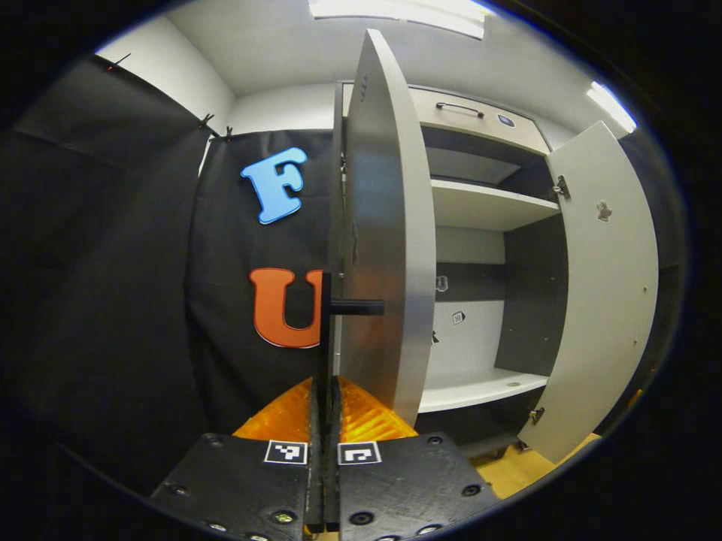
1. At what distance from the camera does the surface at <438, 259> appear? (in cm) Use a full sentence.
The z-distance from the camera to the surface at <438, 259> is 58.2 cm.
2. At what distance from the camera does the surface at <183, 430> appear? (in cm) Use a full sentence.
From the viewpoint of this photo, the surface at <183, 430> is 43.1 cm away.
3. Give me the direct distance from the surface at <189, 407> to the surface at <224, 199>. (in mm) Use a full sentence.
The distance separating the surface at <189, 407> and the surface at <224, 199> is roughly 811 mm.
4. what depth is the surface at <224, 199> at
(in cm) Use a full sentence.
The surface at <224, 199> appears at a camera distance of 69.1 cm.
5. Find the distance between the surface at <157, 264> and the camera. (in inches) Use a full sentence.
The surface at <157, 264> sits 19.1 in from the camera.
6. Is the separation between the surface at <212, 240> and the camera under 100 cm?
Yes
